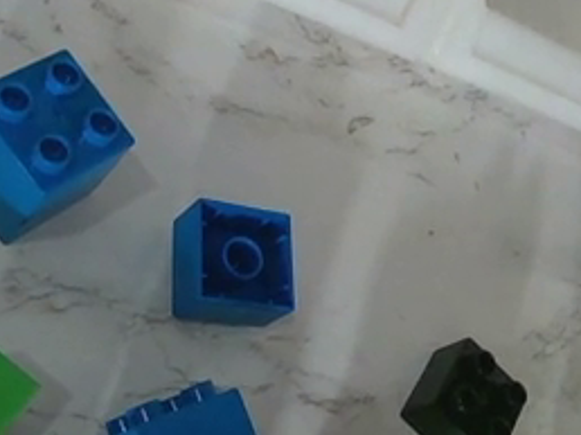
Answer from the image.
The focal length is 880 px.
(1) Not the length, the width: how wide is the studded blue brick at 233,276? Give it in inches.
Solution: I'd put it at 1.4 inches.
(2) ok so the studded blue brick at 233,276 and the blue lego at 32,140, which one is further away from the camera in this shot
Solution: I think the studded blue brick.
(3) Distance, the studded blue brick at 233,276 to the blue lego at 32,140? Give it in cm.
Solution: Estimated: 7.0 centimetres.
